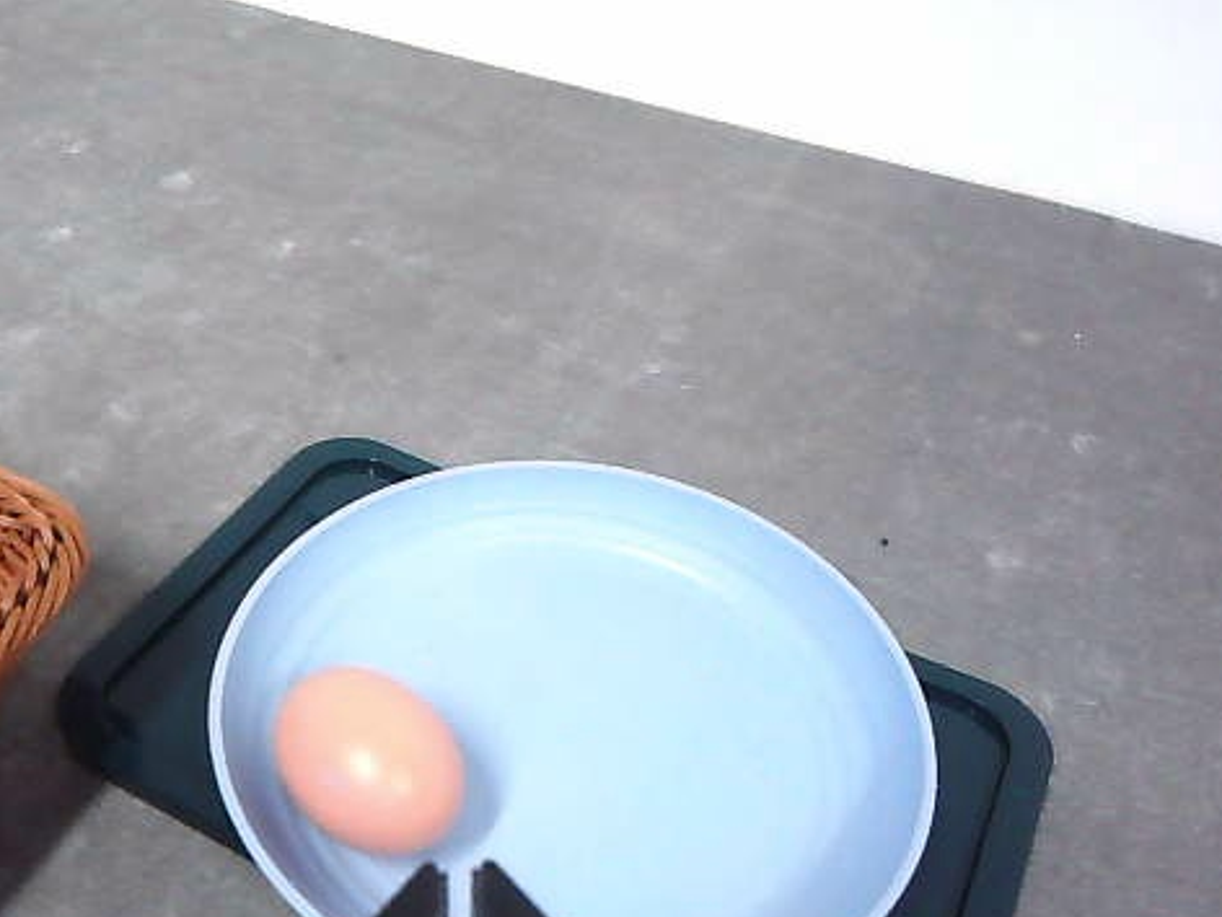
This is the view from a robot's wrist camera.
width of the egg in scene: 5.4 cm
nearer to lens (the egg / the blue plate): The egg
